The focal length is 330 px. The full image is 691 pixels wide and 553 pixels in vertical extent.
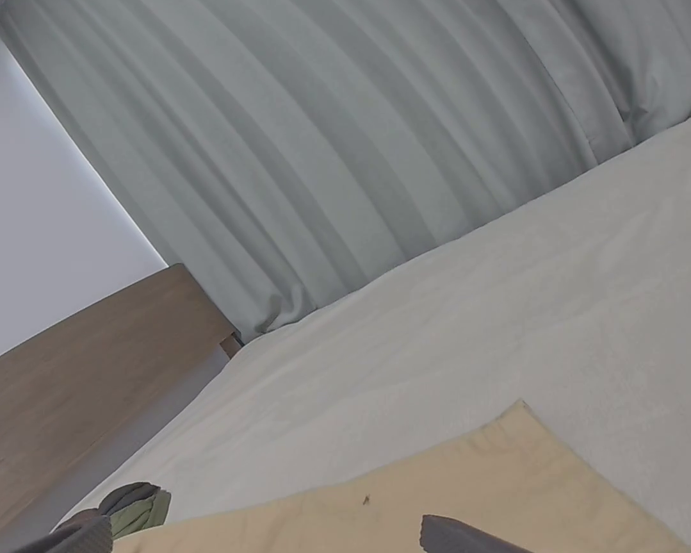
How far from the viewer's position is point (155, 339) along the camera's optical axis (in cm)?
104.2

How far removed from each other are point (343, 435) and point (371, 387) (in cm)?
9.0

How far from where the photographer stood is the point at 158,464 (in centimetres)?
53.3

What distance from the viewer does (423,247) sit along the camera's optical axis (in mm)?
1059

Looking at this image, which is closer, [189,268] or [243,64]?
[243,64]

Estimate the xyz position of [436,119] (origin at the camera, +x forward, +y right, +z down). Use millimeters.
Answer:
(908, 256, -427)

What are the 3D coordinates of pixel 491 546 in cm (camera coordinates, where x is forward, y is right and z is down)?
(6.0, 3.8, 5.8)

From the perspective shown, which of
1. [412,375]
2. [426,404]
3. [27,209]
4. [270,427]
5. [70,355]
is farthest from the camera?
[27,209]

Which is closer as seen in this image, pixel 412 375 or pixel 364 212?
pixel 412 375

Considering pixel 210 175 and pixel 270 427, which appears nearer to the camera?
pixel 270 427

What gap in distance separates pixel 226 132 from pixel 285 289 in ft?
1.997

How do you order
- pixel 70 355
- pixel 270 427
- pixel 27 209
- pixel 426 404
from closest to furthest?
pixel 426 404 → pixel 270 427 → pixel 70 355 → pixel 27 209

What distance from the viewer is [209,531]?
0.741 feet

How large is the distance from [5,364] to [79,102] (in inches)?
46.36

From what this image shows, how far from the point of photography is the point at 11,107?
1.021 metres

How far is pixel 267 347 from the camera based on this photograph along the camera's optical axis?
103.3 centimetres

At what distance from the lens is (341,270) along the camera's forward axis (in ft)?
3.857

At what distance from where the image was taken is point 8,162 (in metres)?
0.918

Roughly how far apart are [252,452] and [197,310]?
0.981 metres

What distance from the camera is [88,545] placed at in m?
0.050

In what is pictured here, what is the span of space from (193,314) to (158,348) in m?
0.230

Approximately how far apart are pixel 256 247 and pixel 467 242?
0.730 meters

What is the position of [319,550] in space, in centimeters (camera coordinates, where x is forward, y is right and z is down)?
(17.4, -0.9, 18.0)
